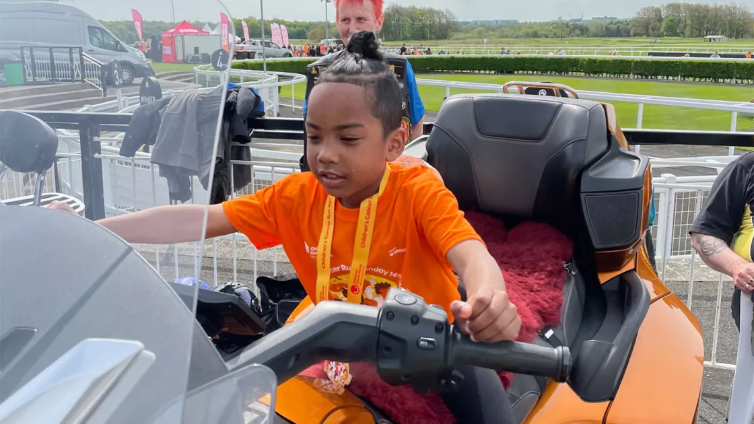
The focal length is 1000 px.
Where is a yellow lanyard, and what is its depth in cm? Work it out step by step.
Position in the image: (357, 245)
Edges: (326, 299), (386, 165)
Size in the image = sqrt((386 - 326)**2 + (299 - 165)**2) = 147 px
True size ~ 21.8 cm
Distance = focal length * true size / size in the image = 1000 * 21.8 / 147 = 148.3 cm
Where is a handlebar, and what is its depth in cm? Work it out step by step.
Position in the image: (396, 345)
Edges: (233, 357), (567, 355)
Size in the image = sqrt((567 - 233)**2 + (357 - 355)**2) = 334 px
True size ~ 35.7 cm
Distance = focal length * true size / size in the image = 1000 * 35.7 / 334 = 106.9 cm
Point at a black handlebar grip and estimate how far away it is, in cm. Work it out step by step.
Position in the image: (510, 357)
Edges: (450, 349), (569, 365)
Size in the image = sqrt((569 - 450)**2 + (365 - 349)**2) = 120 px
True size ~ 13.0 cm
Distance = focal length * true size / size in the image = 1000 * 13.0 / 120 = 108.3 cm
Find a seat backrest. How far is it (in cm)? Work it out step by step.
Position in the image: (517, 153)
Edges: (427, 147), (602, 155)
Size in the image = sqrt((602 - 427)**2 + (155 - 147)**2) = 175 px
True size ~ 33.4 cm
Distance = focal length * true size / size in the image = 1000 * 33.4 / 175 = 190.9 cm
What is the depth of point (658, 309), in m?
1.748
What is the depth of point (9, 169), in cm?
109.5
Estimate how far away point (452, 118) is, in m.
1.980
